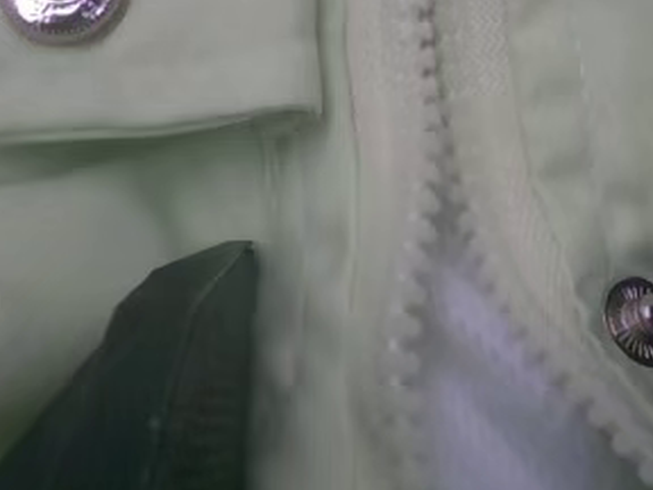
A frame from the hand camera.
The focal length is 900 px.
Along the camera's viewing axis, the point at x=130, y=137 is one hundred millimetres out.
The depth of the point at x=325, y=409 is ninety-two millimetres.
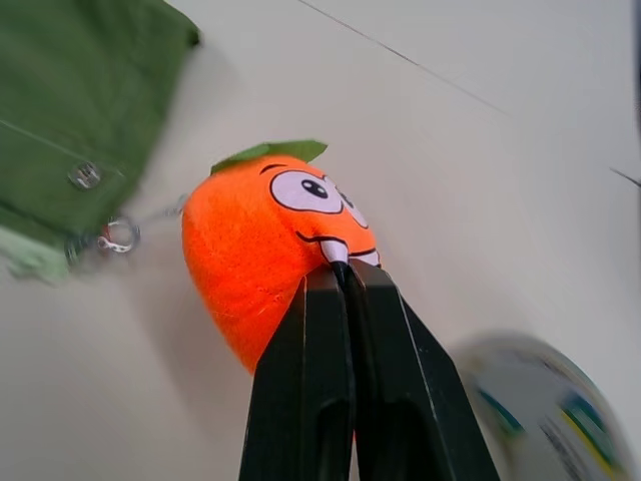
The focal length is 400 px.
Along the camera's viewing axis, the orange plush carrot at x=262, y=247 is one hundred six millimetres out.
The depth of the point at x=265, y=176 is one hundred fifteen millimetres.
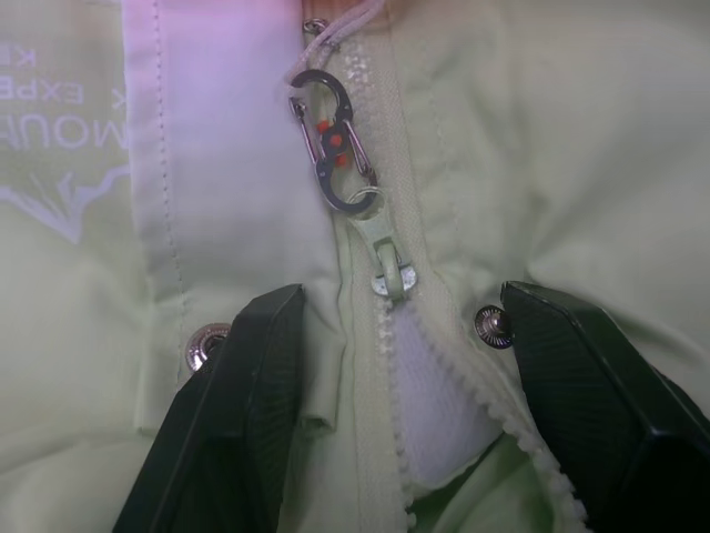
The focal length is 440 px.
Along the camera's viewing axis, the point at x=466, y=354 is ninety-one millimetres out.
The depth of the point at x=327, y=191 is one hundred one millimetres.
